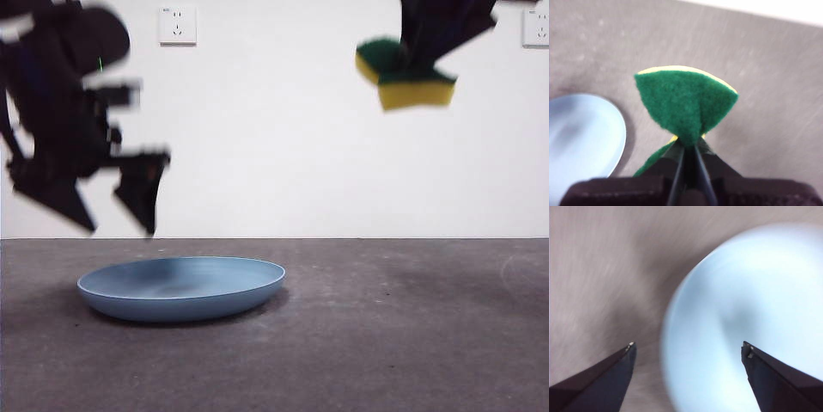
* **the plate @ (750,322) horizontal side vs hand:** right
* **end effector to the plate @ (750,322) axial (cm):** 7.3
